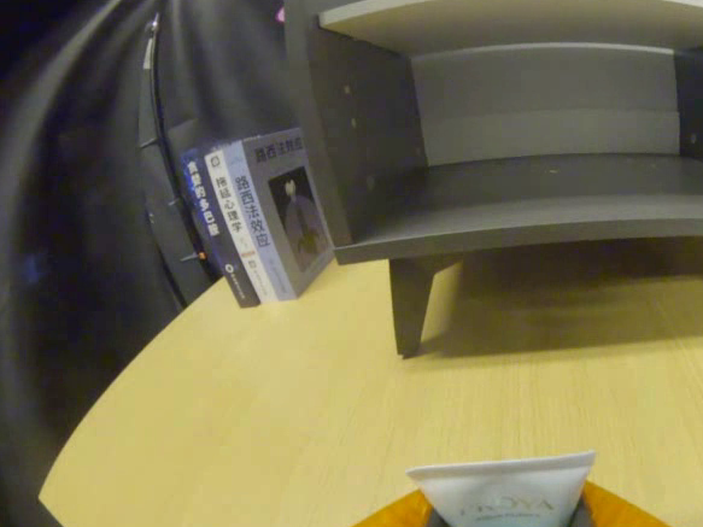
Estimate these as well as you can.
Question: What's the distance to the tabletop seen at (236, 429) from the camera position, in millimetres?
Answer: Roughly 334 mm.

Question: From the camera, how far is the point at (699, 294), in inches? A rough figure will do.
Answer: Roughly 11 in.

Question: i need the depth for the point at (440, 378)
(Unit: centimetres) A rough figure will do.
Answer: Roughly 30 cm.

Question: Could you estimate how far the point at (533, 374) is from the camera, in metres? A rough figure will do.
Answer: Roughly 0.27 m.

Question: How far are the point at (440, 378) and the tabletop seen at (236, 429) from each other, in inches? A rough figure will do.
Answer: Roughly 8 in.

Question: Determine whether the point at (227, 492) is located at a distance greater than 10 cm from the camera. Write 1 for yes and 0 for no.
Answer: 1

